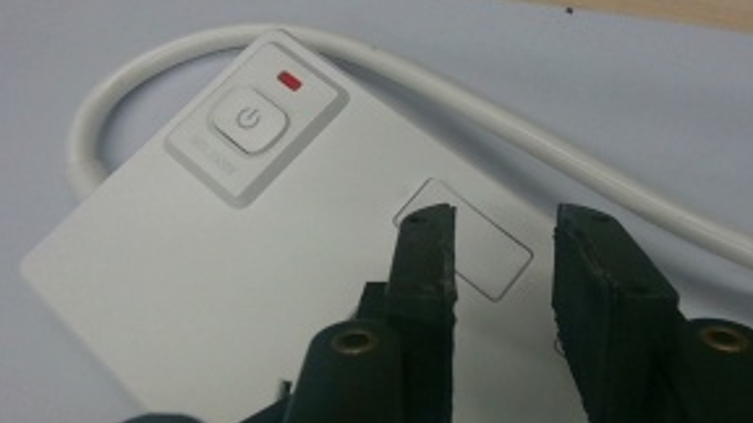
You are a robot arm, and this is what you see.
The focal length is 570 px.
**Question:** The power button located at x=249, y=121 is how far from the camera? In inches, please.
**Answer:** 5.3

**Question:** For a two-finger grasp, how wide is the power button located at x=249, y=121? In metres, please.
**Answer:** 0.012

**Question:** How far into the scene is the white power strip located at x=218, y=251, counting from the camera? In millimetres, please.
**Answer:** 127

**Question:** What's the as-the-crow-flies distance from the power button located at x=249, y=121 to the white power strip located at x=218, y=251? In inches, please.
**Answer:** 1.3

